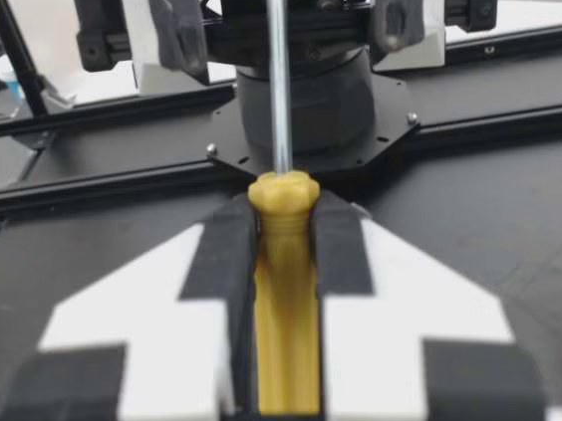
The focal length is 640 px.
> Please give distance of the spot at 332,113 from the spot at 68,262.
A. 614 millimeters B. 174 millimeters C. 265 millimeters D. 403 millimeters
C
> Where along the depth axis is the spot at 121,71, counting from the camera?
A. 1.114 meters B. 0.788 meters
B
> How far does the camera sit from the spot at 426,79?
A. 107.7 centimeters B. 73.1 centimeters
B
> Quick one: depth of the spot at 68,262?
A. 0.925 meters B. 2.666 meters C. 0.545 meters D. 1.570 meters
C
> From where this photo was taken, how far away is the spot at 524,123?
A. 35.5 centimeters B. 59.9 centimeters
B
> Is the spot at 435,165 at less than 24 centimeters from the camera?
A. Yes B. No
B
